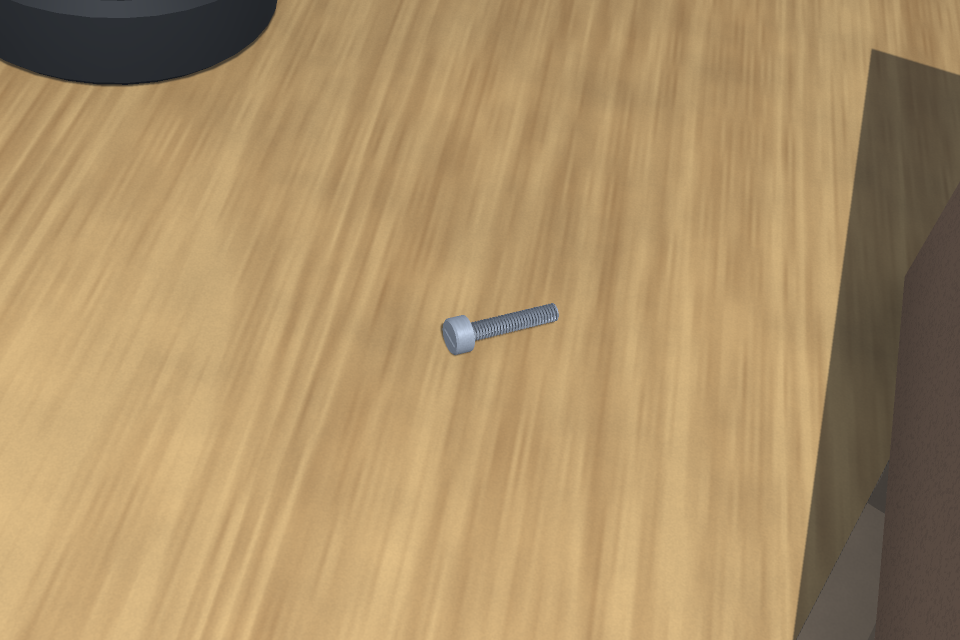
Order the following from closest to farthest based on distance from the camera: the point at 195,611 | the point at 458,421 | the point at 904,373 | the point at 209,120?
1. the point at 195,611
2. the point at 458,421
3. the point at 904,373
4. the point at 209,120

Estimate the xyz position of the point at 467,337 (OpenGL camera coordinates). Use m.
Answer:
(-0.004, -0.005, -0.385)

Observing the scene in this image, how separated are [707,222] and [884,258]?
0.064m

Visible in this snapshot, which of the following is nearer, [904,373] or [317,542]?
[317,542]

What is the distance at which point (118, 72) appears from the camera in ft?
1.451

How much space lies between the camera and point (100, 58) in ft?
1.433

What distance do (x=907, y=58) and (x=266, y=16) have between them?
268mm

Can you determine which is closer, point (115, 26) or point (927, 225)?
point (115, 26)

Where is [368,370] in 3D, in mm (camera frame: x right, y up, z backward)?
(-33, -15, -383)

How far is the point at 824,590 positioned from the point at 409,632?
116 millimetres

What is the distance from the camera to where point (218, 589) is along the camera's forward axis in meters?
0.327

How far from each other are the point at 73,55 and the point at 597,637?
26.1cm

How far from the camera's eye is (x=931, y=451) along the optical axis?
34.9 cm

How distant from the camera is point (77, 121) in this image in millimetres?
435

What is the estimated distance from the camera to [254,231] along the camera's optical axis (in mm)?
414

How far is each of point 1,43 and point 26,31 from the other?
0.014 metres

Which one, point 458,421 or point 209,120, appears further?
point 209,120

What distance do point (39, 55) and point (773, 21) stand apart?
297 millimetres

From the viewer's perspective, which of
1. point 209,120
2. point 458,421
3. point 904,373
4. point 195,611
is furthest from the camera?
point 209,120

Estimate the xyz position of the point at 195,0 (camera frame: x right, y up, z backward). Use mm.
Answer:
(-97, 109, -436)

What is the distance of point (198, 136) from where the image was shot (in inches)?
17.30

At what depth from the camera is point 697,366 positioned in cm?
40.5

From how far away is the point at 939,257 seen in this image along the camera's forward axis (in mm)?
407
